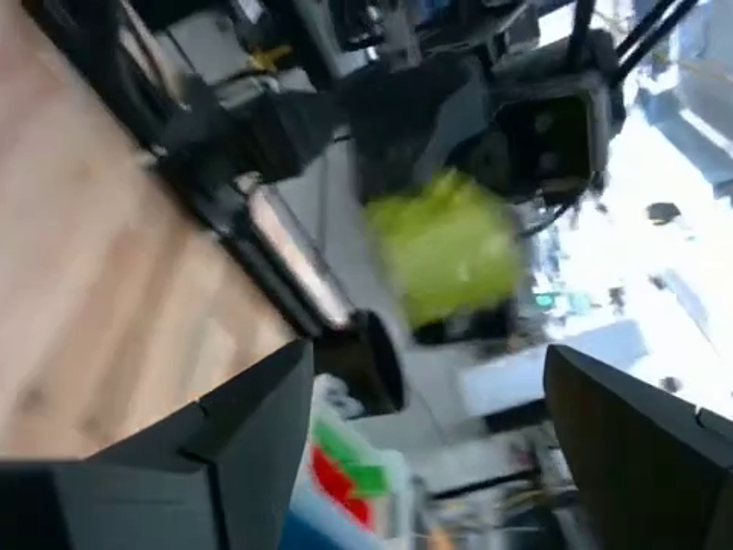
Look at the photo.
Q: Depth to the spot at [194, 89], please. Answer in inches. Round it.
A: 24 in from the camera.
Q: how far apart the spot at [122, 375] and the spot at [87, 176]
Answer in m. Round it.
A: Looks like 0.17 m.
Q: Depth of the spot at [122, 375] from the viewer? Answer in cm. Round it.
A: The camera is 39 cm from the spot at [122, 375].
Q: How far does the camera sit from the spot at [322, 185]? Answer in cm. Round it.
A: Roughly 432 cm.
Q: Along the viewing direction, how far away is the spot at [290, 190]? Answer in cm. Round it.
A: About 357 cm.
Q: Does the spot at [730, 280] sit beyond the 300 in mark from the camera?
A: no
